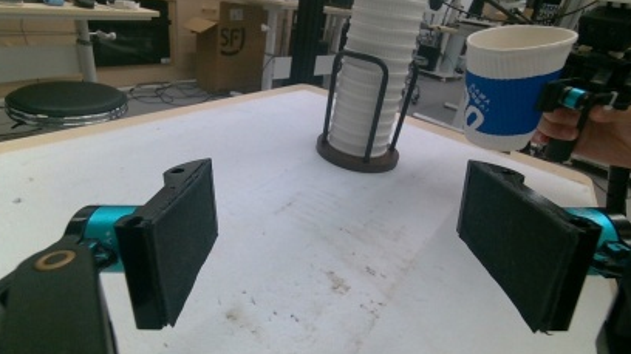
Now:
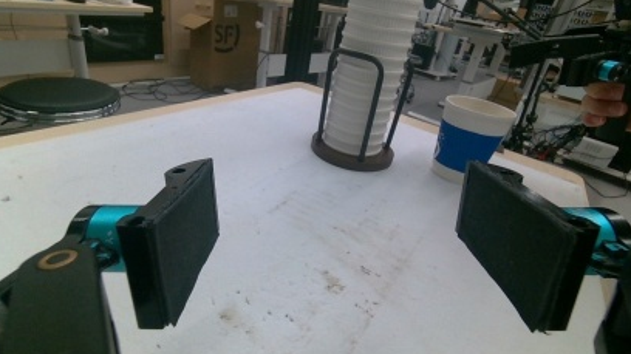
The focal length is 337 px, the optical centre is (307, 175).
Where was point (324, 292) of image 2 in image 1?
[329, 293]
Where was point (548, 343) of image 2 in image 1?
[552, 344]
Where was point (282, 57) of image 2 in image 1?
[287, 60]
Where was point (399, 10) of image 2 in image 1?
[404, 11]
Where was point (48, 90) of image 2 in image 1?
[57, 94]
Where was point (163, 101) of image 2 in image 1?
[169, 104]
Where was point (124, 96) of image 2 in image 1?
[131, 99]
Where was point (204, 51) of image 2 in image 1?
[210, 55]
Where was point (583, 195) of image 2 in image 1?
[591, 196]
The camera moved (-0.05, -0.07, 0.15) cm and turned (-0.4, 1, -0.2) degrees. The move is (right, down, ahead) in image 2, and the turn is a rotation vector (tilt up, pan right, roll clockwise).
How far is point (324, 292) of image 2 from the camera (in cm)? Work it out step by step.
Match in image 1: (329, 293)
Lens distortion: small
Corrected for the turn = (329, 293) rotated by (0.4, -1, 0.2) degrees = (323, 290)
Shift in y = 290 − 292 = -2 px, too small to triangulate
Depth by eye ≈ 23.0 cm
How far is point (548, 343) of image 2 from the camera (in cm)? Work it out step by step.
Match in image 1: (552, 344)
Lens distortion: small
Corrected for the turn = (552, 344) rotated by (0.4, -1, 0.2) degrees = (542, 340)
Shift in x = 542 − 548 = -6 px, too small to triangulate
Depth by eye ≈ 22.1 cm
